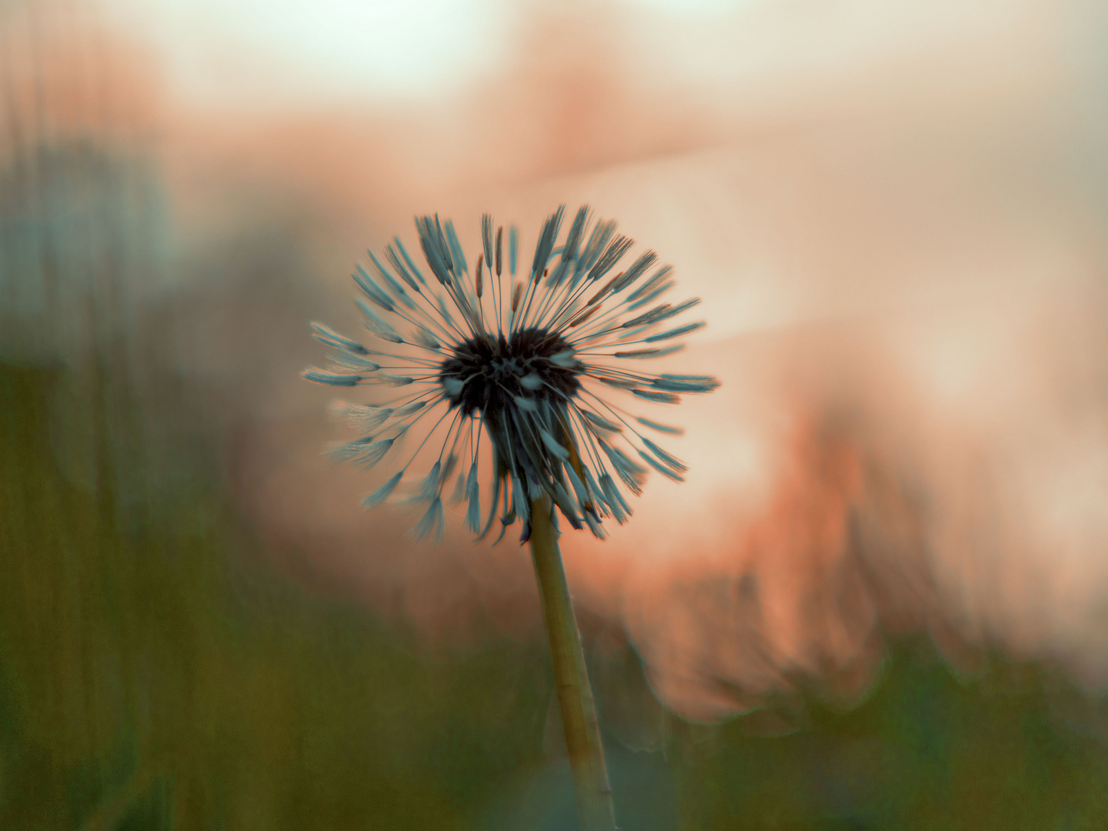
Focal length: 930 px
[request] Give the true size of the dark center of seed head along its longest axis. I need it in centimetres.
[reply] 1.3 cm
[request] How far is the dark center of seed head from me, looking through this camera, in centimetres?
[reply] 8.7 cm
